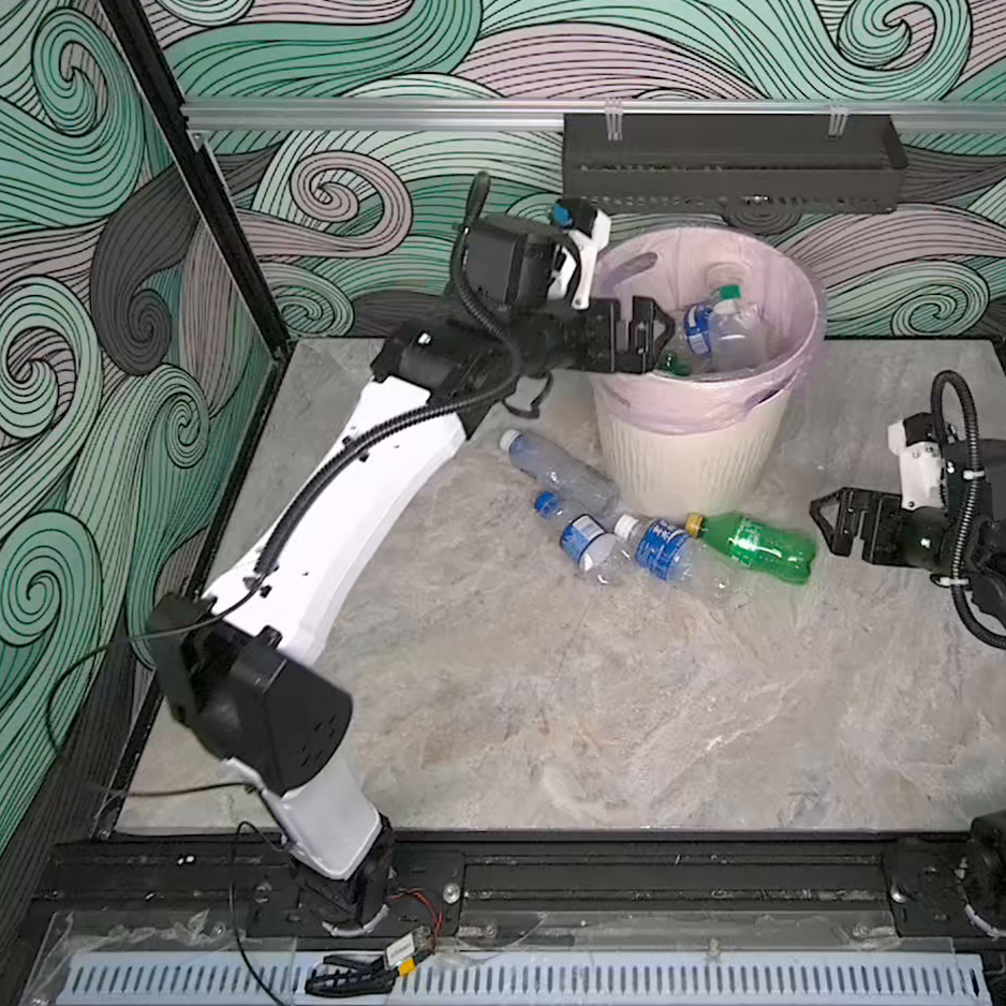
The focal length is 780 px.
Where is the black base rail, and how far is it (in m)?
(524, 890), 0.761 m
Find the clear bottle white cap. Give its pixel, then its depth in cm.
(553, 469), 102.5 cm
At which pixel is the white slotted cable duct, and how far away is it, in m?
(550, 976), 0.711 m
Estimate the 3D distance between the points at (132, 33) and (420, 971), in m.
1.016
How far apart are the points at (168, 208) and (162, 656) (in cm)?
73.3
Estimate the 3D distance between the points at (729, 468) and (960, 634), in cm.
33.9
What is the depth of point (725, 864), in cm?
78.0
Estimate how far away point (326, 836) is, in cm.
58.9
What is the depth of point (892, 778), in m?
0.824
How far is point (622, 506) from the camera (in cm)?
102.2
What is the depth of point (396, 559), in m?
0.993
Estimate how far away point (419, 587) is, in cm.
97.3
